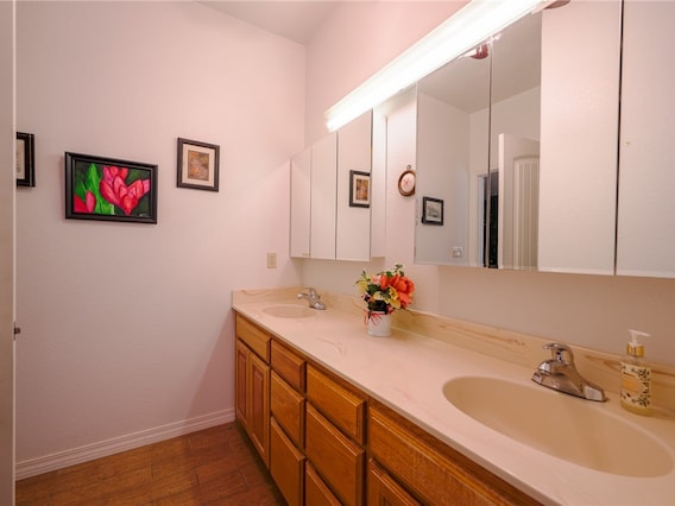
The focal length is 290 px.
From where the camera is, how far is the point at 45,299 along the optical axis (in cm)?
143

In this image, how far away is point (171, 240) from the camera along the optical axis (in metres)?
1.75

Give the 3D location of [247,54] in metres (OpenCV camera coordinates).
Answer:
(-0.63, -1.38, 1.98)

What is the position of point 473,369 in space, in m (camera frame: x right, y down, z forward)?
(0.43, 0.38, 0.96)

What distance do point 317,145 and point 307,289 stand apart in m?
1.01

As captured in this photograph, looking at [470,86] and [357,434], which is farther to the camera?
[470,86]

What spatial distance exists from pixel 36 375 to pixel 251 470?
47.7 inches

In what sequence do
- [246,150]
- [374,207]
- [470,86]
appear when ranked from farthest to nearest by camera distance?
[246,150]
[374,207]
[470,86]

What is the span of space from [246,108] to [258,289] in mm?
1264

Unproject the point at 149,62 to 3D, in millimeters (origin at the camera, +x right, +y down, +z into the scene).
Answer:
(-1122, -1132, 1672)

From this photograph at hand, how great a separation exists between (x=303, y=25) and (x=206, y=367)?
7.97ft

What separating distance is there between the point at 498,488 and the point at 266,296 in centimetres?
174

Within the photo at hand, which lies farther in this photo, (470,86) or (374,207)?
(374,207)

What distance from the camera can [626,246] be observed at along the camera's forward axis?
0.76m

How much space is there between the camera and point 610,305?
0.84 m

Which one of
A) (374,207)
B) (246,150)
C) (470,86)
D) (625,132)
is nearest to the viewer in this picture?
(625,132)

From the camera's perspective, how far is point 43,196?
141cm

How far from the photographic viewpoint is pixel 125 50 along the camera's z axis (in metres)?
1.61

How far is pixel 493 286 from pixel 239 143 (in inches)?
69.1

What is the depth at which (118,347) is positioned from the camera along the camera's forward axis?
1.62 m

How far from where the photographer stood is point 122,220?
159 cm

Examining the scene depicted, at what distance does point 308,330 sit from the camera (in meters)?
1.36
